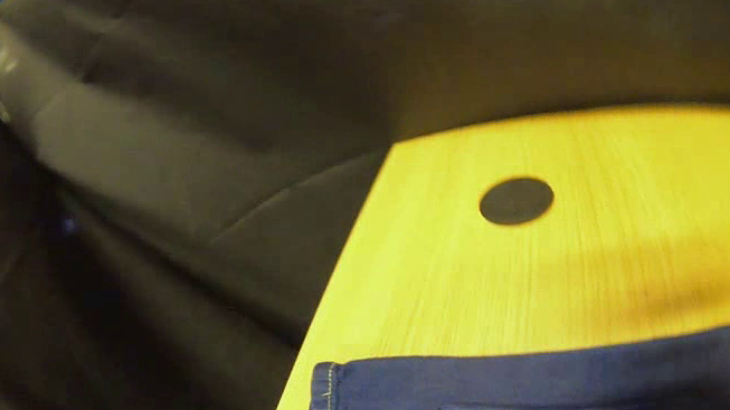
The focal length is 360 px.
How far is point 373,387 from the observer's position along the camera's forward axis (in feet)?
0.539

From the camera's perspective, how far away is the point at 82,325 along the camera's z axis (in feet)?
1.291

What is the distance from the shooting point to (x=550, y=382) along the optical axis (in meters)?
0.123

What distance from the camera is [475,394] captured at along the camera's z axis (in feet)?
0.446
